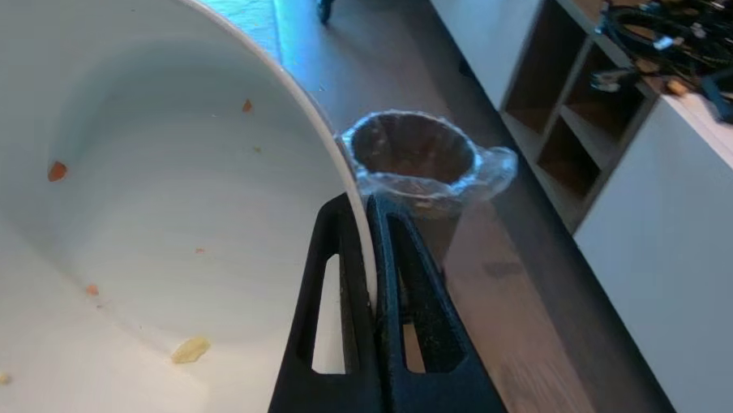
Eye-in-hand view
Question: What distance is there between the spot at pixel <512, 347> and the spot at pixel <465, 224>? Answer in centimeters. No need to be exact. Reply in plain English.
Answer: The straight-line distance between the spot at pixel <512, 347> and the spot at pixel <465, 224> is 29 centimeters.

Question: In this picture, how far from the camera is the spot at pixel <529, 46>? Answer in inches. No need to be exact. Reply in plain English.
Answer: In this image, the depth of the spot at pixel <529, 46> is roughly 45 inches.

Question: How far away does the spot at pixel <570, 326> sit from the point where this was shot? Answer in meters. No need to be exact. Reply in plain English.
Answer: Seen from the camera, the spot at pixel <570, 326> lies at a depth of 0.97 meters.

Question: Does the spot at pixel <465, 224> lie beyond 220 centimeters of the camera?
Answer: No.

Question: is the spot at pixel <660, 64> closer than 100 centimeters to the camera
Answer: Yes.

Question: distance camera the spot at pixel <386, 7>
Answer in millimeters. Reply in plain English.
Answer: In this image, the depth of the spot at pixel <386, 7> is roughly 1812 millimeters.

